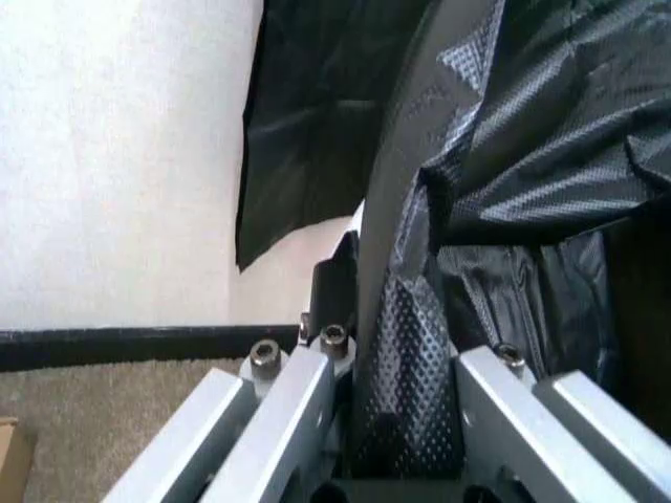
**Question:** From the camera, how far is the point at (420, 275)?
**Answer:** 84 millimeters.

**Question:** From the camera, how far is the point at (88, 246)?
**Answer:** 335 millimeters.

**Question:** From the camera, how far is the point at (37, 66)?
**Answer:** 245 millimeters.

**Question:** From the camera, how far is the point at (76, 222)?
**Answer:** 317 millimeters.

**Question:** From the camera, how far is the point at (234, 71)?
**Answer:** 290 millimeters.

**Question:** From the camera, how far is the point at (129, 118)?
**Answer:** 282 millimeters.

